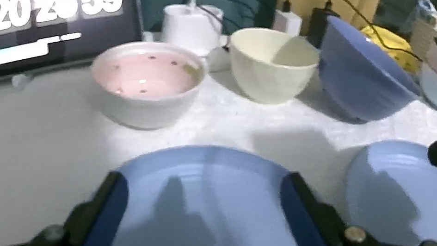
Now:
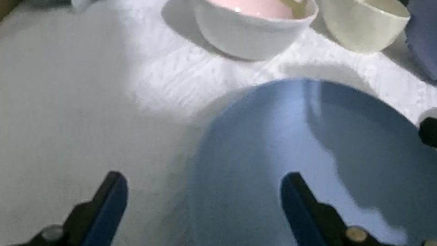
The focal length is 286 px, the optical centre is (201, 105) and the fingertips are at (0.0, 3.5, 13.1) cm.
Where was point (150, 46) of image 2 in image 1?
[72, 121]
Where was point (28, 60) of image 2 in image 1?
out of view
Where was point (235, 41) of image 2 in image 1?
[132, 116]
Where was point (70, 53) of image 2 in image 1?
[11, 130]
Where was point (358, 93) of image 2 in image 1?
[240, 153]
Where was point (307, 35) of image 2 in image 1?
[214, 95]
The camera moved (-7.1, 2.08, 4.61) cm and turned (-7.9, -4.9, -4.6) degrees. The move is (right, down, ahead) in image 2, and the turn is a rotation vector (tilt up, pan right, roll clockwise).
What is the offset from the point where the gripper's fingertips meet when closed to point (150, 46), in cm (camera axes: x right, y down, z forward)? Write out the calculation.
Match in image 1: (72, 121)
Lens distortion: too large to triangulate
Depth by eye ≈ 25.3 cm
Right of the camera ≈ -4.7 cm
Down from the camera ≈ -5.4 cm
From the fingertips = (right, down, depth) - fingertips = (-4.7, -5.4, 25.3) - (0.0, 3.5, 13.1) = (-4.7, -8.9, 12.2) cm
If I closed now, would that point be between the fingertips? no
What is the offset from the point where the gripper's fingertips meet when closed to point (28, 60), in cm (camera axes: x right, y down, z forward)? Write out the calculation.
Match in image 1: out of view, so can't triangulate
Depth by eye ≈ 22.1 cm
Right of the camera ≈ -15.7 cm
Down from the camera ≈ -4.1 cm
From the fingertips = (right, down, depth) - fingertips = (-15.7, -4.1, 22.1) - (0.0, 3.5, 13.1) = (-15.7, -7.6, 9.0) cm
If I closed now, would that point be between the fingertips? no
